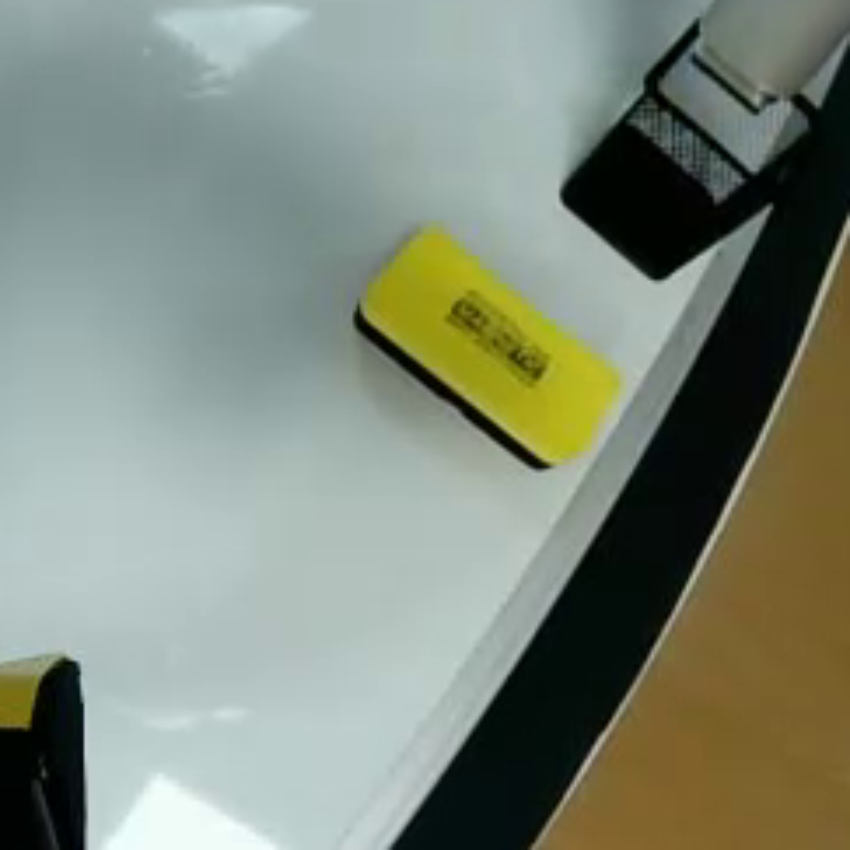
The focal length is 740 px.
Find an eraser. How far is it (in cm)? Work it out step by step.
Location: (491, 341)
Endpoints: (386, 266), (600, 440)
Span in the image = sqrt((600 - 386)^2 + (440 - 266)^2) = 276 px
Real span ≈ 11.4 cm
Depth = focal length * real span / span in the image = 740 * 11.4 / 276 = 30.6 cm
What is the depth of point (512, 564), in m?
0.303
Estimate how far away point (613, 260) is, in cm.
36.9
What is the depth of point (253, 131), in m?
0.324
